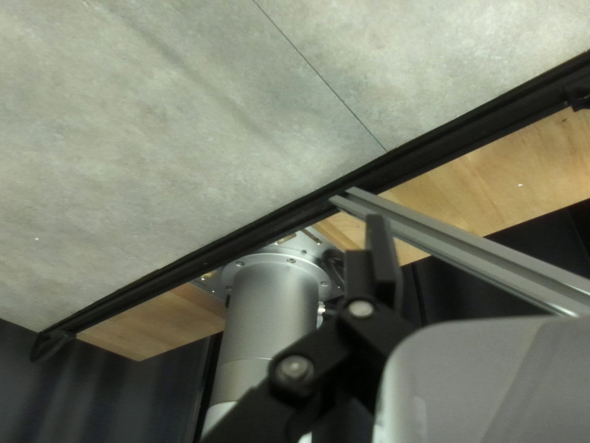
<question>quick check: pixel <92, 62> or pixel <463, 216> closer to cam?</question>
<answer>Pixel <92, 62></answer>
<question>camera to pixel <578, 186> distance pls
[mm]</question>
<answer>350 mm</answer>
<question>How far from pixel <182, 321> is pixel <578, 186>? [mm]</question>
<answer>476 mm</answer>
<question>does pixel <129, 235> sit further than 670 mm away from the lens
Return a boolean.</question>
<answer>False</answer>
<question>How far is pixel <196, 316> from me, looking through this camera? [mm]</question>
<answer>573 mm</answer>
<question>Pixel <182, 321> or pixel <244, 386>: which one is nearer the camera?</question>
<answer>Pixel <244, 386></answer>
